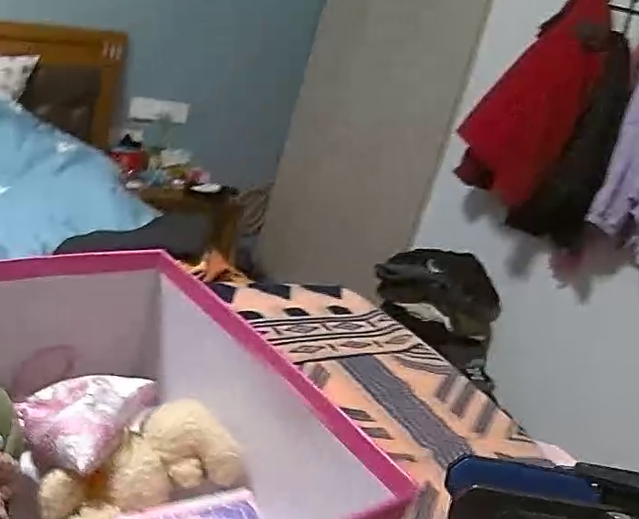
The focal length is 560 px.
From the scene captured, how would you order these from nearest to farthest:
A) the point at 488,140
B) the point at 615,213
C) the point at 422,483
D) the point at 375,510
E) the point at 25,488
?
the point at 375,510 < the point at 25,488 < the point at 422,483 < the point at 615,213 < the point at 488,140

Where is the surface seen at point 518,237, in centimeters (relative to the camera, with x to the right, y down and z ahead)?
(62.2, -9.5, 169.9)

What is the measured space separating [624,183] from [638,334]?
0.409 m

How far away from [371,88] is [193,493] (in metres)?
2.088

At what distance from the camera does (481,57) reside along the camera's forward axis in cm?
182.4

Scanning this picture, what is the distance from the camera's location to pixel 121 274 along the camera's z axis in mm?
355

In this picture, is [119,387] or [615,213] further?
[615,213]

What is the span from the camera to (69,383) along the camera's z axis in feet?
0.995

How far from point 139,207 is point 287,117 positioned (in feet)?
4.834

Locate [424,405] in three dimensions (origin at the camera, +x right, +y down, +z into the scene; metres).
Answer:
(0.101, 0.135, 0.513)

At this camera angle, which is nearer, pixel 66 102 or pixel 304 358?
pixel 304 358

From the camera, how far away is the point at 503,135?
152.8 cm

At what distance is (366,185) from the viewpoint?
2.198 meters

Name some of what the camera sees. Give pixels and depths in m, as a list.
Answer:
- cream bear (161,461): 0.283 m
- pink pouch (88,420): 0.271 m

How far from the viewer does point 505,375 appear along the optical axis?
1.697 meters

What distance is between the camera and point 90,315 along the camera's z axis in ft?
1.153

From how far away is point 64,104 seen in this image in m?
1.887

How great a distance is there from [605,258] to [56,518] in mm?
1564
